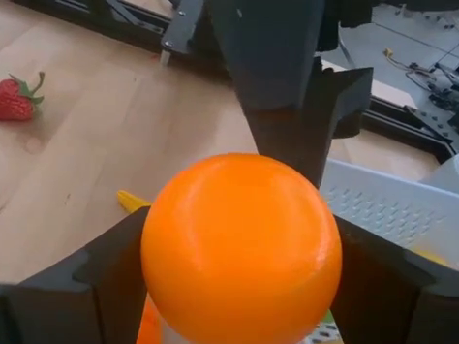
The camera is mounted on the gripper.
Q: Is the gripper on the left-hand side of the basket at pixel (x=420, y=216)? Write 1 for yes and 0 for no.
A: 1
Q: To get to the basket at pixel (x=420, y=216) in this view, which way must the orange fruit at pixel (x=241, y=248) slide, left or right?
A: Right
